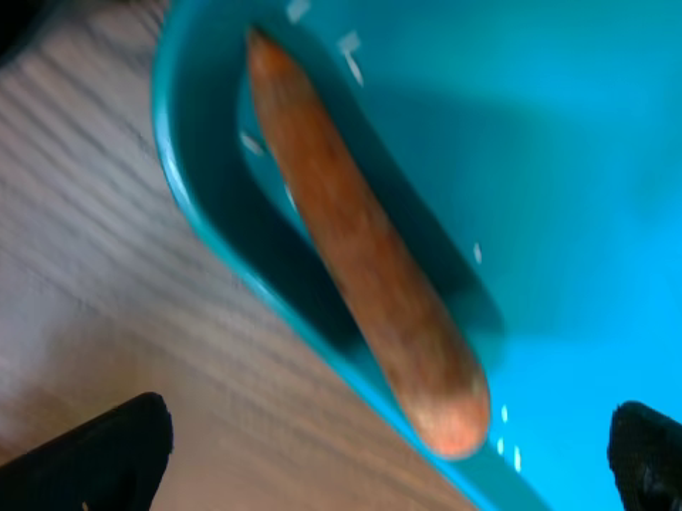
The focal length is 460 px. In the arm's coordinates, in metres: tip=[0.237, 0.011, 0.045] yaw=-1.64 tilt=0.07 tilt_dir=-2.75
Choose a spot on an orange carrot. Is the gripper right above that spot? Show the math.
Orange carrot: pixel (421, 349)
Going straight down, the gripper lands at: (385, 330)
Error right in the picture ≈ 0.009 m
Error up in the picture ≈ -0.005 m
Picture right, in the arm's axes = (cos(yaw), sin(yaw)) = (cos(-1.64), sin(-1.64)) = (-0.069, -0.998)
Picture up, in the arm's axes = (-sin(yaw), cos(yaw)) = (0.998, -0.069)
Move = error right · picture right + error up · picture up = 0.009 · (-0.069, -0.998) + (-0.005) · (0.998, -0.069) = (-0.006, -0.009) m
Goal = tip + move = (0.237, 0.011) + (-0.006, -0.009) = (0.231, 0.002) m
Distance to move = √((-0.006)² + (-0.009)²) = 0.011 m
Lined up (within 0.02 m)? 0.011 < 0.02, so yes
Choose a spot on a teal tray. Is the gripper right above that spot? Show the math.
Teal tray: pixel (597, 141)
Going straight down, the gripper lands at: (385, 330)
Error right in the picture ≈ 0.055 m
Error up in the picture ≈ 0.045 m
Picture right, in the arm's axes = (cos(yaw), sin(yaw)) = (cos(-1.64), sin(-1.64)) = (-0.069, -0.998)
Picture up, in the arm's axes = (-sin(yaw), cos(yaw)) = (0.998, -0.069)
Move = error right · picture right + error up · picture up = 0.055 · (-0.069, -0.998) + 0.045 · (0.998, -0.069) = (0.041, -0.058) m
Goal = tip + move = (0.237, 0.011) + (0.041, -0.058) = (0.278, -0.047) m
Distance to move = √(0.041² + (-0.058)²) = 0.071 m
Lined up (within 0.02 m)? 0.071 ≥ 0.02, so no
